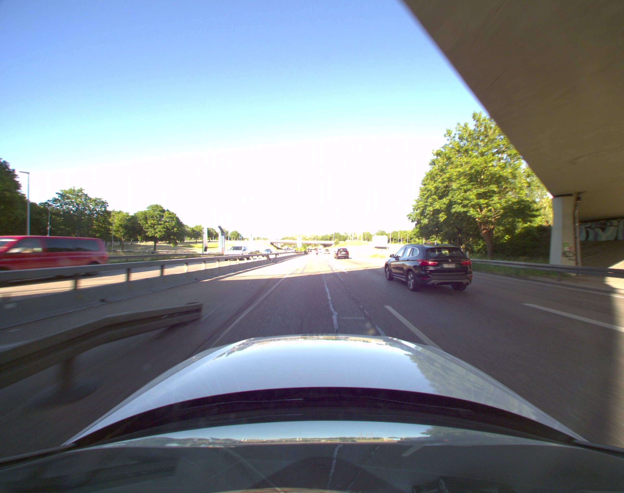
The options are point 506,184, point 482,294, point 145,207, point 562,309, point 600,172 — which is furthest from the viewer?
point 145,207

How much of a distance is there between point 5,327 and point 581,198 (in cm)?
2579

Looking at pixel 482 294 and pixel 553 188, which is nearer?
pixel 482 294

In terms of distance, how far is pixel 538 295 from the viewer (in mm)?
7283

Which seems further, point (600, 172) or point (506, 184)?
point (506, 184)

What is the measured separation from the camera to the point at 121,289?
629 cm

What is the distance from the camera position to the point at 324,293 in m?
7.81

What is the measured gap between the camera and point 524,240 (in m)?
26.7

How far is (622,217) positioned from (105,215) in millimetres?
86189

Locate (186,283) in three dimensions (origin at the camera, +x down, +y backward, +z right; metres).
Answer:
(1.43, -8.84, -4.92)

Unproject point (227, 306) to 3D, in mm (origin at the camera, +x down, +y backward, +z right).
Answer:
(1563, -6012, -2287)

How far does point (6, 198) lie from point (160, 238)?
121 feet

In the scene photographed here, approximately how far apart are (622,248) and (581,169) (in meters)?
18.7

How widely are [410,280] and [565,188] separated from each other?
40.5 ft

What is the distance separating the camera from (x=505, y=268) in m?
13.5

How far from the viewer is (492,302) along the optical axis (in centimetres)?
615

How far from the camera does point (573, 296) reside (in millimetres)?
7072

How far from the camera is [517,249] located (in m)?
26.0

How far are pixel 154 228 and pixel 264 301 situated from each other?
8108 cm

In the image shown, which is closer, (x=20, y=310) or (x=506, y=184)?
(x=20, y=310)

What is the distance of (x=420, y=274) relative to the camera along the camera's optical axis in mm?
7282

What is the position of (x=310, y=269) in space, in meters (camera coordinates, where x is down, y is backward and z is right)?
(1.72, -16.48, -0.39)

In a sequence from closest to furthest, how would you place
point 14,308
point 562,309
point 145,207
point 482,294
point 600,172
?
point 14,308 → point 562,309 → point 482,294 → point 600,172 → point 145,207
